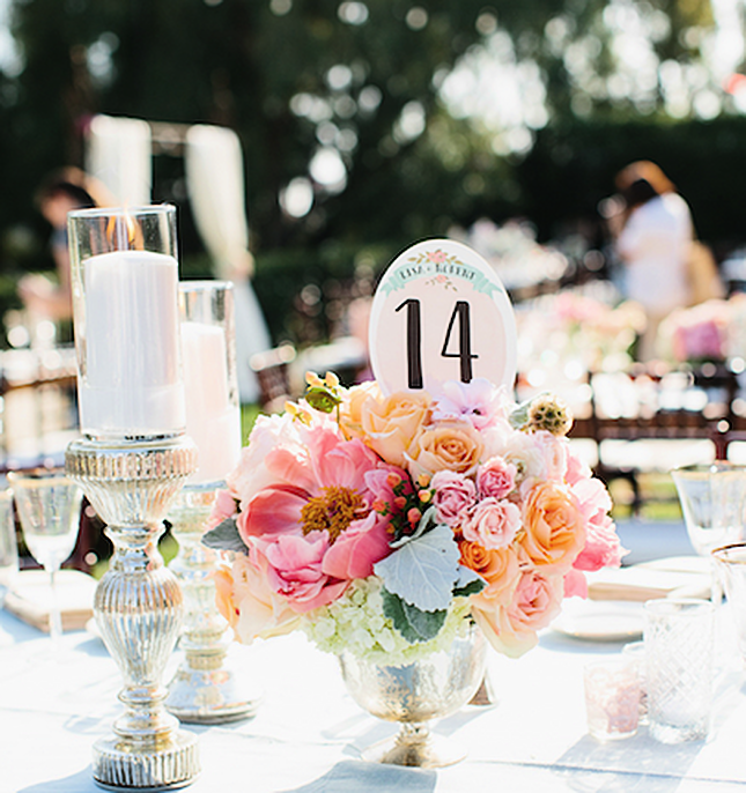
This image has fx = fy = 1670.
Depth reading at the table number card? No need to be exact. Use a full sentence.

Looking through the camera, the table number card is about 1.4 m away.

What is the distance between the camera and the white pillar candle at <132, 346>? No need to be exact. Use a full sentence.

The camera is separated from the white pillar candle at <132, 346> by 1.4 m.

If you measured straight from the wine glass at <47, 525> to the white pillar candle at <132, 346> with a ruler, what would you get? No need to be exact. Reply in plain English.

Straight-line distance, the wine glass at <47, 525> to the white pillar candle at <132, 346>: 0.4 m.

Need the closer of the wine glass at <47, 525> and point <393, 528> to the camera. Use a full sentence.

When the wine glass at <47, 525> and point <393, 528> are compared by distance to the camera, the closer is point <393, 528>.

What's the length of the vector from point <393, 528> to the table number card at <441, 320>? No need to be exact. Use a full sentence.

The table number card at <441, 320> lies at a distance from point <393, 528> of about 0.2 m.

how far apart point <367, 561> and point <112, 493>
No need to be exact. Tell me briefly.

From point <367, 561> to point <112, 493> it is 0.2 m.

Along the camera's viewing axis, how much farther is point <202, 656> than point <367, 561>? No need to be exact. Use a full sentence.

The offset in depth of point <202, 656> relative to point <367, 561> is 0.3 m.

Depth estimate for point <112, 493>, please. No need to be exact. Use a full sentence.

Relative to the camera, point <112, 493> sits at a depth of 1.4 m.

